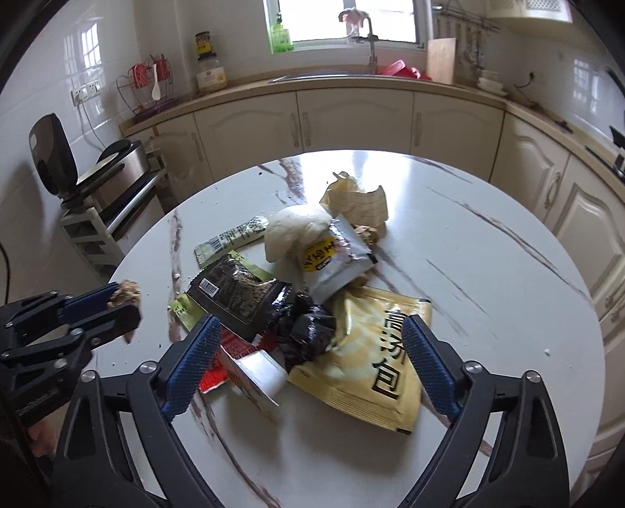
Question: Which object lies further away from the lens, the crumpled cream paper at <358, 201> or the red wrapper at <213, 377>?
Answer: The crumpled cream paper is the more distant one.

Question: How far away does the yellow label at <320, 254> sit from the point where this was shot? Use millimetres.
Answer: 176 mm or so.

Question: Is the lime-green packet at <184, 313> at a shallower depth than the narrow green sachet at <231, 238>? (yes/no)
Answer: yes

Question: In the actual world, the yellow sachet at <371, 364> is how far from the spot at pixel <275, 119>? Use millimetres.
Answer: Looks like 872 mm.

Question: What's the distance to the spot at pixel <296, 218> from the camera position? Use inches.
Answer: 7 in from the camera.

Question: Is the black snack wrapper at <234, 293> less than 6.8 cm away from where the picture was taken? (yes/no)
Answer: no

